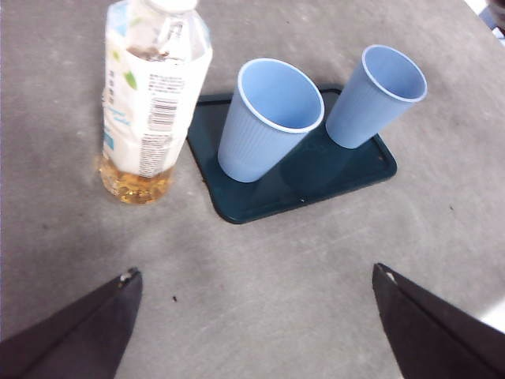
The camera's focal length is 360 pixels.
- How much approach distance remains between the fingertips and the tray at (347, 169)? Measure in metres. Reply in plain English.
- Approximately 0.326 m.
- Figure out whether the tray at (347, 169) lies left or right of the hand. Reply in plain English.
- I'm going with right.
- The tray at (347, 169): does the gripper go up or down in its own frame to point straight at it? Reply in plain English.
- Shift down.
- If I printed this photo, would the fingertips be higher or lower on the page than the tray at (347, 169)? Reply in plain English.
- The fingertips are lower in the photo.
